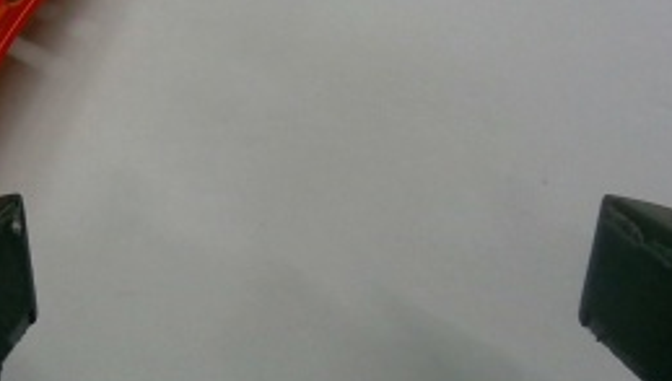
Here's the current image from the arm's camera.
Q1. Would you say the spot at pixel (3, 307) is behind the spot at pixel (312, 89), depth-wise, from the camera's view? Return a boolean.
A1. False

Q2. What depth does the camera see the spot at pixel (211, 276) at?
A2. 13.7 cm from the camera.

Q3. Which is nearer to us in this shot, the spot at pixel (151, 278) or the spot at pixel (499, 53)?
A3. the spot at pixel (151, 278)

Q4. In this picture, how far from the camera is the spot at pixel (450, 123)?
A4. 16.4 cm, roughly.

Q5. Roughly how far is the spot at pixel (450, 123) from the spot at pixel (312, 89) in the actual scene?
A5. About 4.0 cm apart.

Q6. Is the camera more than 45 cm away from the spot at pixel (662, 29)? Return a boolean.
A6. False

